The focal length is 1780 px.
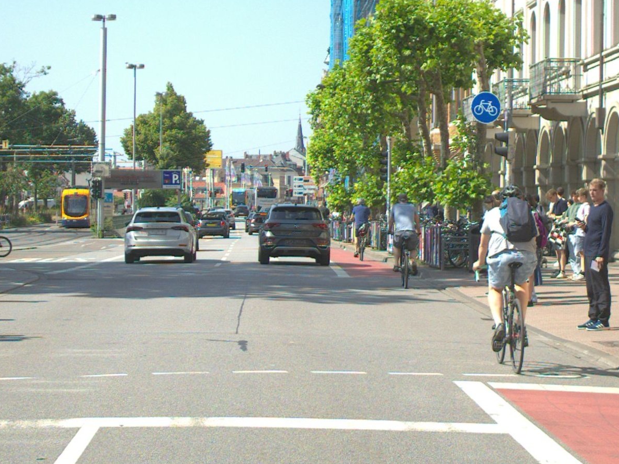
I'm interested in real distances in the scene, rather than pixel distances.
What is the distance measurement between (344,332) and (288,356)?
146 inches

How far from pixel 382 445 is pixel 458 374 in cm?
479

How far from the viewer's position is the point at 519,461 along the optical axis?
34.7 ft

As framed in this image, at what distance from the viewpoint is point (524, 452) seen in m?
11.0

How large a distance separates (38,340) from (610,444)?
835 cm

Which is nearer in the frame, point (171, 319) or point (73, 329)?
point (73, 329)

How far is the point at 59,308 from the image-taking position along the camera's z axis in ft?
77.8

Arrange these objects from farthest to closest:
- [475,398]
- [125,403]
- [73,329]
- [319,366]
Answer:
[73,329], [319,366], [475,398], [125,403]

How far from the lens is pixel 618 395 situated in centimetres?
1461

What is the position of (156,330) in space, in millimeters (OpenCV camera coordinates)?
(-1731, 1110, 20113)

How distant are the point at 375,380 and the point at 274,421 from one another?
3.05 meters

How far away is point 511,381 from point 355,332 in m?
5.17

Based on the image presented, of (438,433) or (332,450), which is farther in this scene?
(438,433)

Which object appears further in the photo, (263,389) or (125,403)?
(263,389)

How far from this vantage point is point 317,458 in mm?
10449

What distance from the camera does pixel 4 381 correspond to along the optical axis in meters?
14.6

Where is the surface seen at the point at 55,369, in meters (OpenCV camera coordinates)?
(-2.21, 1.19, 15.45)

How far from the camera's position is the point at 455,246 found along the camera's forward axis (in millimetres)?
39761

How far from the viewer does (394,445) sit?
36.2ft

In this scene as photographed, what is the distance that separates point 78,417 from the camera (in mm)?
12257

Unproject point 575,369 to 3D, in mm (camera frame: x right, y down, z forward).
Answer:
(2495, 1286, 16742)

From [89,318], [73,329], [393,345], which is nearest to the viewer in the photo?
[393,345]

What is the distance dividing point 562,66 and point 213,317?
27438mm
